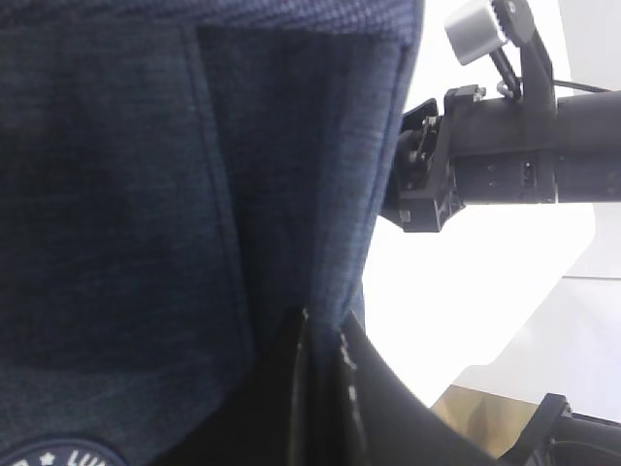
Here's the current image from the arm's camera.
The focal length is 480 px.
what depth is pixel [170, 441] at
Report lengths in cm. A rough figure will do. 12
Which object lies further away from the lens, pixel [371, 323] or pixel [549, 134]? pixel [371, 323]
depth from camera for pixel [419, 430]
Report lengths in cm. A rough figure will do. 7
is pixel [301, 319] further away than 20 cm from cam No
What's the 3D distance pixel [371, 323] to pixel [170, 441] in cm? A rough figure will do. 31
